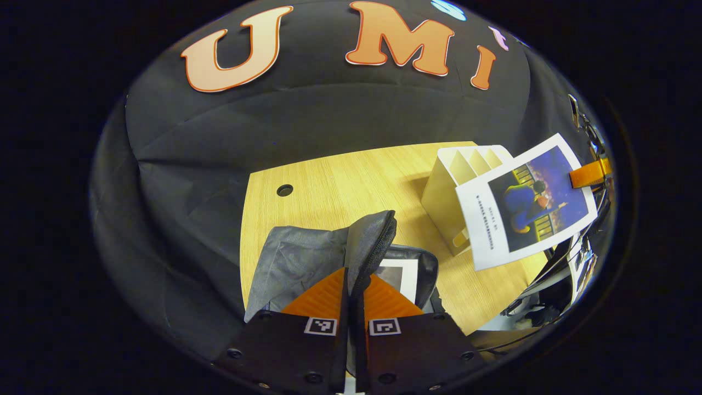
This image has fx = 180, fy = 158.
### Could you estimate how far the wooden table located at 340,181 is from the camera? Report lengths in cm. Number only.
59.2

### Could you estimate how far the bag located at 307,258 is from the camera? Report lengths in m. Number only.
0.365

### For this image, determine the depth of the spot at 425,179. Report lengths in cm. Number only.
59.4

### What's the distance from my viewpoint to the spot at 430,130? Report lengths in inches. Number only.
26.4

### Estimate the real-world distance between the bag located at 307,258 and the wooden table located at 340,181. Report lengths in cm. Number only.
32.4

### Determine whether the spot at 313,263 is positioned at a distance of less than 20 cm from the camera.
Nope

